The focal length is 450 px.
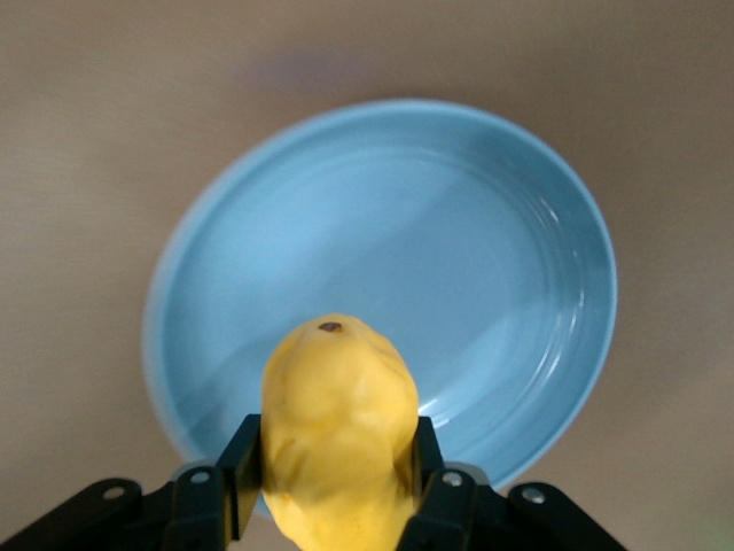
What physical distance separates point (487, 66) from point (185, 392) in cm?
18.5

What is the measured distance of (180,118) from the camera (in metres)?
0.17

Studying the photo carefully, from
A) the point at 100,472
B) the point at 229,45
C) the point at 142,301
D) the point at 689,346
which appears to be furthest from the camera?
the point at 689,346

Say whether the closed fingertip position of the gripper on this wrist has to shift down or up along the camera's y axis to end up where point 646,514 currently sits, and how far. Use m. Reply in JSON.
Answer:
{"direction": "down", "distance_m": 0.100}

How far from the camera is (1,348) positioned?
0.19 meters

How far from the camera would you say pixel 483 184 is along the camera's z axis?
0.624 ft

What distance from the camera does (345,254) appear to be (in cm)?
19.4

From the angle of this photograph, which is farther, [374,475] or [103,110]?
[103,110]

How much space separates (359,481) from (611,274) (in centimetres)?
14.5

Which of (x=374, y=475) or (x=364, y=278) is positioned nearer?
(x=374, y=475)

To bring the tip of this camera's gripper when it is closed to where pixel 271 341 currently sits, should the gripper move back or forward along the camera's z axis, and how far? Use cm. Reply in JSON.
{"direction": "forward", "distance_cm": 3.8}

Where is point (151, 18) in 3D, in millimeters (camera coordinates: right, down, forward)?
(-77, -91, 155)

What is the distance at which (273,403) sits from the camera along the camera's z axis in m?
0.14

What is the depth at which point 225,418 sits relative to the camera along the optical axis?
20.4cm

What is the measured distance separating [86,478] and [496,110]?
25.7 cm

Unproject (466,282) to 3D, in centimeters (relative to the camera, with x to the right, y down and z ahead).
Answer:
(4.5, 0.3, 20.8)

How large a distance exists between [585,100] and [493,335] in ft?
0.37

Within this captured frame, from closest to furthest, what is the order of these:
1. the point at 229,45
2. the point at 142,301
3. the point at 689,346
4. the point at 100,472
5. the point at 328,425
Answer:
the point at 328,425 < the point at 229,45 < the point at 142,301 < the point at 100,472 < the point at 689,346

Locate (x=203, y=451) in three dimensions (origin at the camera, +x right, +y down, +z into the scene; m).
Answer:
(-0.073, 0.077, 0.194)

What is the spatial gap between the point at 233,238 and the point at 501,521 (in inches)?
5.37

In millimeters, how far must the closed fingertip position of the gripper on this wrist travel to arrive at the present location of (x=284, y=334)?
58

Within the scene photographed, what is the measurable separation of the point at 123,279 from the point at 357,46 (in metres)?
0.13

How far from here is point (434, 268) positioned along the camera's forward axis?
20.3 centimetres

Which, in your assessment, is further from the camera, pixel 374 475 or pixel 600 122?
pixel 600 122

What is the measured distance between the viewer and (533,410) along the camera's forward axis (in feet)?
0.75

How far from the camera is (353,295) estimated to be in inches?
7.92

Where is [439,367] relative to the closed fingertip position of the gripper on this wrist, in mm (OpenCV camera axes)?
(46, -15, 57)
